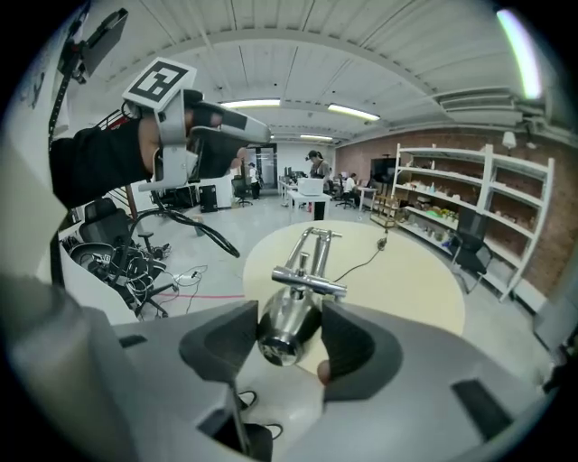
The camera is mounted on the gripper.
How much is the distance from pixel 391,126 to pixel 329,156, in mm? About 2696 millimetres apart.
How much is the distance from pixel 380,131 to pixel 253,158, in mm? About 4481 millimetres apart.
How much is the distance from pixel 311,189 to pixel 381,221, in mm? About 2083 millimetres apart.
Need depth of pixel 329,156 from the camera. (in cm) Around 508.8 centimetres.
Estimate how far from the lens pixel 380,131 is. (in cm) Roughly 313.5 centimetres.
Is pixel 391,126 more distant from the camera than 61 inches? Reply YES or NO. YES.
